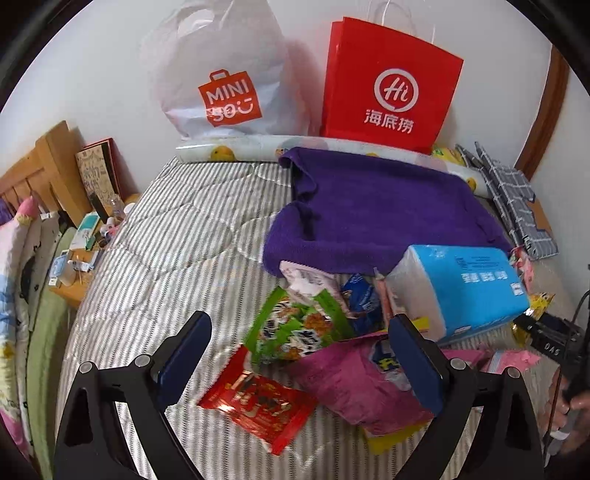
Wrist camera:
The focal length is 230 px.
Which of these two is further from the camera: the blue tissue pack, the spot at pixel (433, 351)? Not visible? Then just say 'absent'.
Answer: the blue tissue pack
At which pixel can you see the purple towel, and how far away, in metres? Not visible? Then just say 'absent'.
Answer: (368, 206), 0.299 m
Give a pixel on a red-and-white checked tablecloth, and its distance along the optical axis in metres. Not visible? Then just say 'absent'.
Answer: absent
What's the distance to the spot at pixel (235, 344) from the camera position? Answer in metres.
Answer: around 0.169 m
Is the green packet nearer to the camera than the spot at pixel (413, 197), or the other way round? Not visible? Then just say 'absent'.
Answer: the green packet
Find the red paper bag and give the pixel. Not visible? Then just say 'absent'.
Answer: (390, 85)
